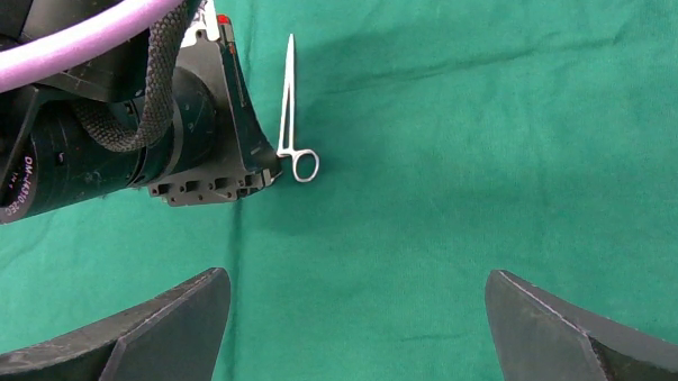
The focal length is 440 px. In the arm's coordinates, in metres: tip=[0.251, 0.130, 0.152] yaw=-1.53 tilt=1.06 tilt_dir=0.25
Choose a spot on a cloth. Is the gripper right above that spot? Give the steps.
Cloth: pixel (508, 108)
Going straight down, the gripper lands at: (434, 279)
Offset right in the image ~ 0.053 m
Offset up in the image ~ 0.113 m
Image right, in the arm's axes = (cos(yaw), sin(yaw)) = (cos(-1.53), sin(-1.53)) = (0.041, -0.999)
Image up, in the arm's axes = (-sin(yaw), cos(yaw)) = (0.999, 0.041)
Move = offset right * image right + offset up * image up = 0.053 * (0.041, -0.999) + 0.113 * (0.999, 0.041) = (0.115, -0.048) m
New position = tip + move = (0.251, 0.130) + (0.115, -0.048) = (0.366, 0.082) m
Distance to move = sqrt(0.115**2 + (-0.048)**2) = 0.125 m
Lined up (within 0.02 m)? 0.125 >= 0.02, so no
